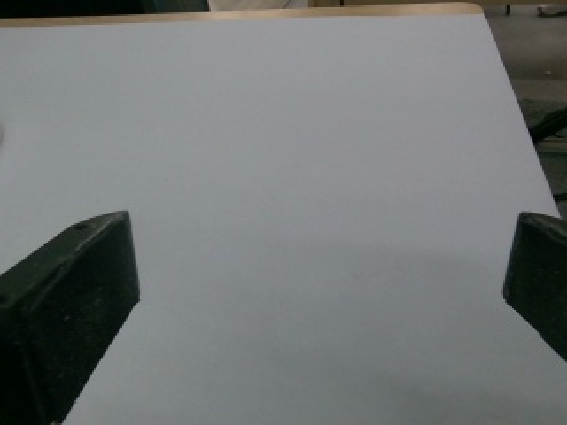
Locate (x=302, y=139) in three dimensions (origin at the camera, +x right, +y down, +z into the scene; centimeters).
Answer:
(1.1, -4.3, 22.6)

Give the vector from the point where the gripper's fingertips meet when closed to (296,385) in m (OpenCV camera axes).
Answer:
(-0.009, 0.051, 0.016)

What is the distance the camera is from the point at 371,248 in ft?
0.535

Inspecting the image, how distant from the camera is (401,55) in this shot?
0.939 feet

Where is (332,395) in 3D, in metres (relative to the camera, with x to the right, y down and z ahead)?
(0.016, 0.059, 0.124)

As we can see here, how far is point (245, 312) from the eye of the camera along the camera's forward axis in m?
0.149

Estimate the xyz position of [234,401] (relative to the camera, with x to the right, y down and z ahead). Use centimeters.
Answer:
(-1.6, 6.2, 12.6)

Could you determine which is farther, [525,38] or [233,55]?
[525,38]

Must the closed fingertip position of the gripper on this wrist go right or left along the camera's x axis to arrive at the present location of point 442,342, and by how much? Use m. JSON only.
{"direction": "right", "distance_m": 0.042}

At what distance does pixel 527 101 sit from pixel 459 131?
1.570 meters

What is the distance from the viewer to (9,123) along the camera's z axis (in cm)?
29.2

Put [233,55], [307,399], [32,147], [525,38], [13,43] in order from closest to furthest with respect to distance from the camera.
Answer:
[307,399] < [32,147] < [233,55] < [13,43] < [525,38]

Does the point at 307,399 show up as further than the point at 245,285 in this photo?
No

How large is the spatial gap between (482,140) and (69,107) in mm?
289

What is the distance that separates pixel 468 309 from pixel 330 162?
103 mm

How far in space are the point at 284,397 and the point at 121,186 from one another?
14.7cm

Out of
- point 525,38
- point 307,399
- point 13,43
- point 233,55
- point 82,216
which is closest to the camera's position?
point 307,399

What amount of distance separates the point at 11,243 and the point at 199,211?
0.095 metres

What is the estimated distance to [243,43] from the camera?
343mm

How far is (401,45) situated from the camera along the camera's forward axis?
0.982 feet

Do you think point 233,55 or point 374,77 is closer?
point 374,77

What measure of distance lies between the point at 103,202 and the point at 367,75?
0.191 metres

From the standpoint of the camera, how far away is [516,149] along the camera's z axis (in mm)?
198

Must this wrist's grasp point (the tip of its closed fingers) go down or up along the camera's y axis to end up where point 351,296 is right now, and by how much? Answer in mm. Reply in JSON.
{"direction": "down", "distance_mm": 26}

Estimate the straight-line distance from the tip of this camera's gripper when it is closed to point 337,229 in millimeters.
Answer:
62

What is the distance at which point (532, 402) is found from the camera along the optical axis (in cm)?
11.5

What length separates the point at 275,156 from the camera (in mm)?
217
